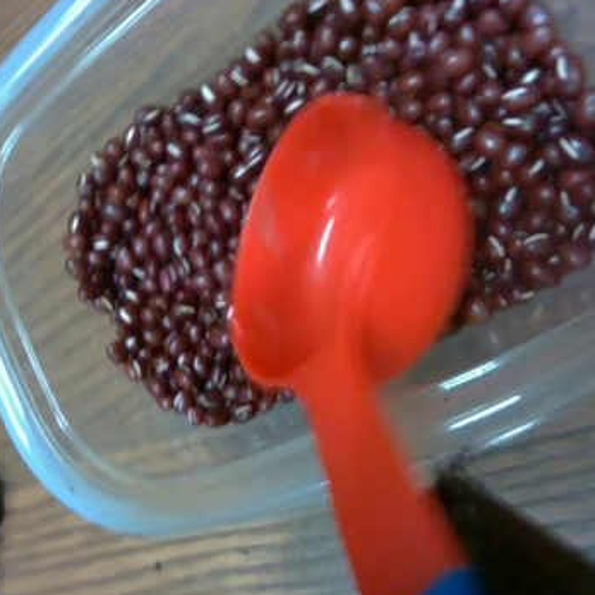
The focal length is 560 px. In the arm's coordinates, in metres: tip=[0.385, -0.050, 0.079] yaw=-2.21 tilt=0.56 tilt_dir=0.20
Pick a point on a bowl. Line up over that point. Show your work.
Bowl: at (162, 477)
Where the gripper would land: (339, 387)
Error right in the image ≈ -0.065 m
Error up in the image ≈ -0.041 m
Image right, in the arm's axes = (cos(yaw), sin(yaw)) = (cos(-2.21), sin(-2.21)) = (-0.597, -0.803)
Image up, in the arm's axes = (-sin(yaw), cos(yaw)) = (0.803, -0.597)
Move = error right × image right + error up × image up = -0.065 × (-0.597, -0.803) + (-0.041) × (0.803, -0.597) = (0.006, 0.077) m
Target = tip + move = (0.385, -0.050) + (0.006, 0.077) = (0.391, 0.027) m
Distance to move = √(0.006² + 0.077²) = 0.077 m
Already lined up (within 0.02 m)? 0.077 ≥ 0.02, so no
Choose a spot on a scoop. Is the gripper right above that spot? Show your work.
Scoop: at (355, 237)
Where the gripper would land: (339, 387)
Error right in the image ≈ 0.017 m
Error up in the image ≈ 0.045 m
Image right, in the arm's axes = (cos(yaw), sin(yaw)) = (cos(-2.21), sin(-2.21)) = (-0.597, -0.803)
Image up, in the arm's axes = (-sin(yaw), cos(yaw)) = (0.803, -0.597)
Move = error right × image right + error up × image up = 0.017 × (-0.597, -0.803) + 0.045 × (0.803, -0.597) = (0.026, -0.041) m
Target = tip + move = (0.385, -0.050) + (0.026, -0.041) = (0.411, -0.091) m
Distance to move = √(0.026² + (-0.041)²) = 0.049 m
Lined up (within 0.02 m)? 0.049 ≥ 0.02, so no
